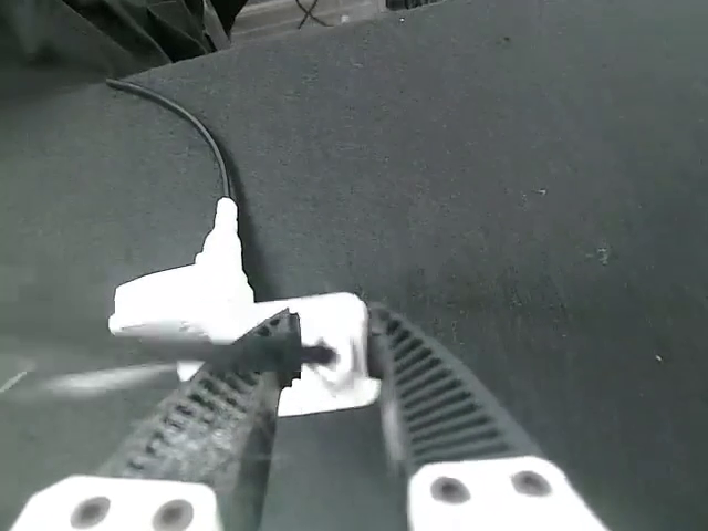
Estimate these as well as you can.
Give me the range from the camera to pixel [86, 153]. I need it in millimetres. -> Roughly 262 millimetres from the viewpoint.
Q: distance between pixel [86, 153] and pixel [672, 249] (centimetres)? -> Roughly 27.3 centimetres.
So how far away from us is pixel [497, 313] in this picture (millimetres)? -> That's 195 millimetres.
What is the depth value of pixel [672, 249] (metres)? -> Roughly 0.194 metres from the viewpoint.
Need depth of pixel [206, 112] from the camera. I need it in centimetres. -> Looks like 26.0 centimetres.
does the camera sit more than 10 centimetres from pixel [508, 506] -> no
